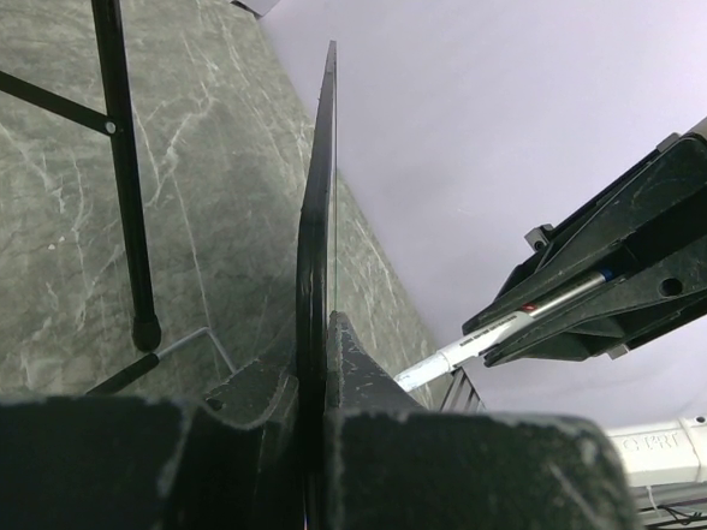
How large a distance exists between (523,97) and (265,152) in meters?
0.39

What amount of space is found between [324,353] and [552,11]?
28.80 inches

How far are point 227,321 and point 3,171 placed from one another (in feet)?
0.66

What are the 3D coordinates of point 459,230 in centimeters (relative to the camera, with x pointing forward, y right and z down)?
(77.2, 17.3, -5.7)

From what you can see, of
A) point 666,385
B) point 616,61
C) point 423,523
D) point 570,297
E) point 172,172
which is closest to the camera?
point 423,523

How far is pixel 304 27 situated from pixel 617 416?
82.2cm

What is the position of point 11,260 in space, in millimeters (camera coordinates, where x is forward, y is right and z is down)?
(288, -215, -3)

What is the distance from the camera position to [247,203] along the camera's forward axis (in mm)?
526

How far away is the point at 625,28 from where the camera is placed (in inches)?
24.99

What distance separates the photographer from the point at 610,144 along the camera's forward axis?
0.67 meters

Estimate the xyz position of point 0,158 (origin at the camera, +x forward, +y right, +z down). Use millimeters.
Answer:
(311, -240, -73)

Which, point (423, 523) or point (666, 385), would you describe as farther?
point (666, 385)

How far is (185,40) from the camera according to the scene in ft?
1.88

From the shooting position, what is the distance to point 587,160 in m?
0.68

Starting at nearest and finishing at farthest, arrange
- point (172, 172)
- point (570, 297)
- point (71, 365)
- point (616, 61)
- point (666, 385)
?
point (570, 297)
point (71, 365)
point (172, 172)
point (616, 61)
point (666, 385)

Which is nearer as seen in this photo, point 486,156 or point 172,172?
point 172,172

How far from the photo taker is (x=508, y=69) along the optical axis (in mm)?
697

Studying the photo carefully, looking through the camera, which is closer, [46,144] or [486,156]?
[46,144]

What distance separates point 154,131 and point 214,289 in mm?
168

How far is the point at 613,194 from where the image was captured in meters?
0.22

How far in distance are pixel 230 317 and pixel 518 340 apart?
289 mm

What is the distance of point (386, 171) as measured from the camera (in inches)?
31.40

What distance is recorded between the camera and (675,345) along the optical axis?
69.8cm
